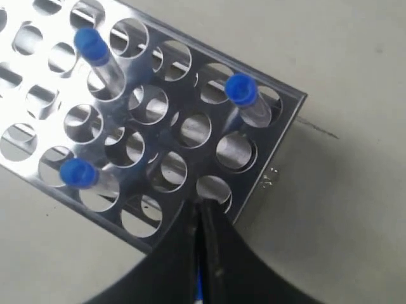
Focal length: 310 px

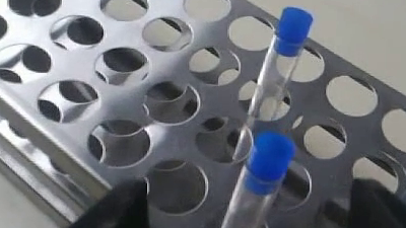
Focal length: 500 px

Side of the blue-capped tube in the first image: left.
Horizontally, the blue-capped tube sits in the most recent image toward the right.
